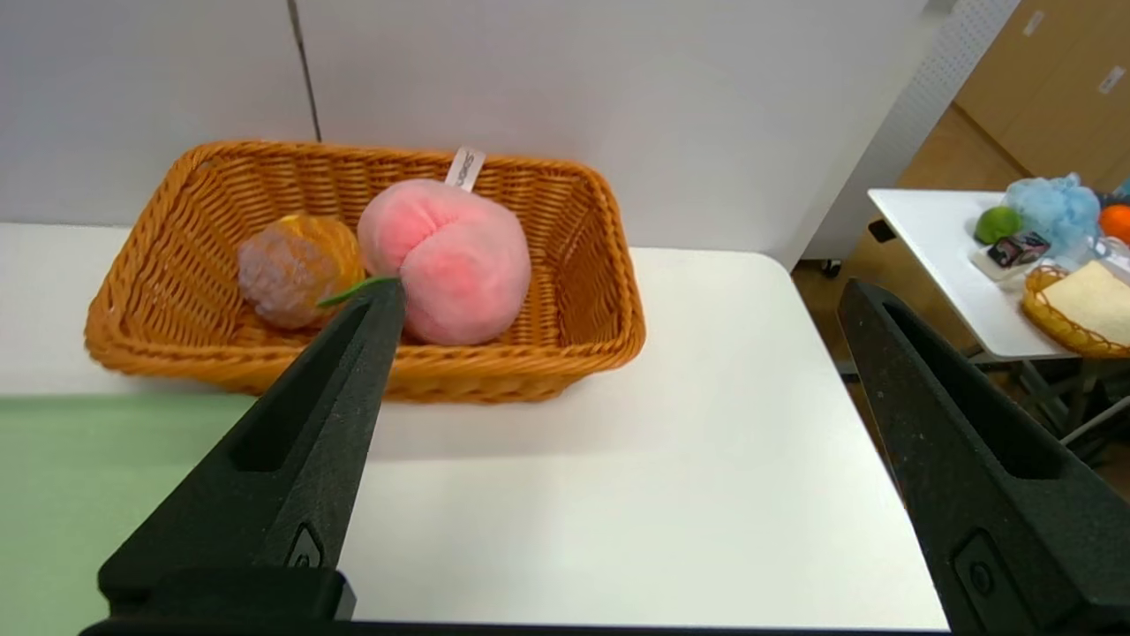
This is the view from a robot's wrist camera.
**Question:** Please identify which of the side table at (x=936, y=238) and the brown round food is nearest the camera.
**Answer:** The brown round food.

**Question:** Distance of the pink plush peach from the lens? Roughly is fine.
**Answer:** 34 cm.

**Question:** is the brown round food thinner than 10 cm across
**Answer:** Yep.

